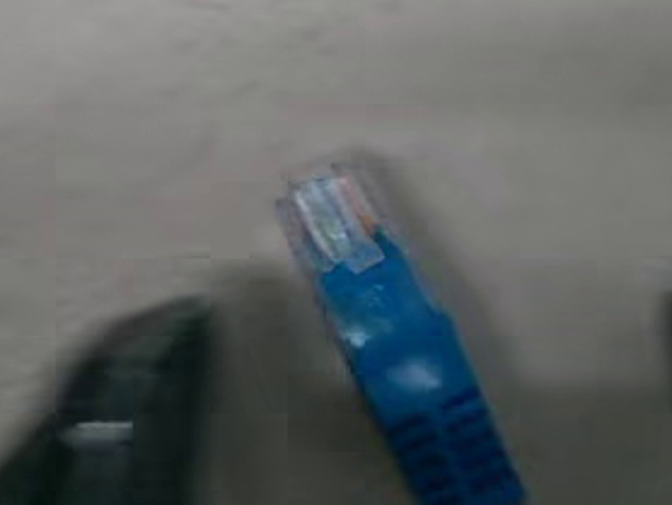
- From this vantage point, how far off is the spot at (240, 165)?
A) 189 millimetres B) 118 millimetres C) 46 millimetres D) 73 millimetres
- B
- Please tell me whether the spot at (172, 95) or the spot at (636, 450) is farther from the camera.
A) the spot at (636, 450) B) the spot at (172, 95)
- B
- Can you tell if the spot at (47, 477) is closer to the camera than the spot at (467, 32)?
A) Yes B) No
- A
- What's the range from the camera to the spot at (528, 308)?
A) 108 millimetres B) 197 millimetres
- A
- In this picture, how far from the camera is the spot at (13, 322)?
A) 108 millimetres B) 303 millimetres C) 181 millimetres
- A
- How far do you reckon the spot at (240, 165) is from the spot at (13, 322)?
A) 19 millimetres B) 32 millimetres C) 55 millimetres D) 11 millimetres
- B
